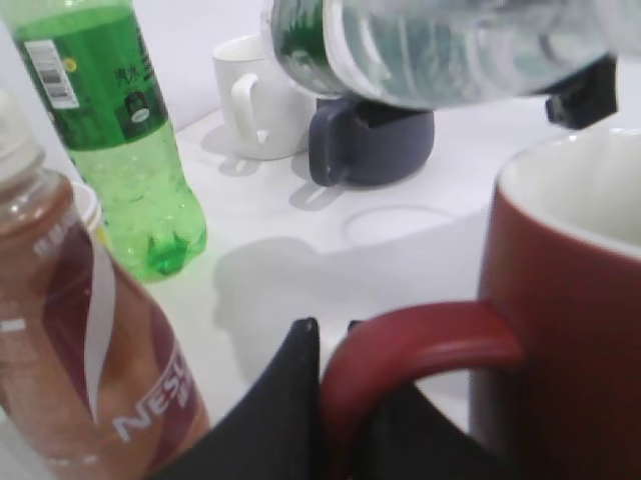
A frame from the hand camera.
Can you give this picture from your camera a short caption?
Mugs and drink bottles on a white surface
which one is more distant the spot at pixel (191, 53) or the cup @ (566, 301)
The spot at pixel (191, 53)
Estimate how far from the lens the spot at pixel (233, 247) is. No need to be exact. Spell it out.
Thirteen inches
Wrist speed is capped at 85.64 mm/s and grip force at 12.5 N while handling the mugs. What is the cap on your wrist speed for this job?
85.64 mm/s
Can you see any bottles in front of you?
Yes, there are bottles in view.
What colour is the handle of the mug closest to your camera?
Red
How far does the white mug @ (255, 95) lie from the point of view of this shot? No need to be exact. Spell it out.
Fifteen inches
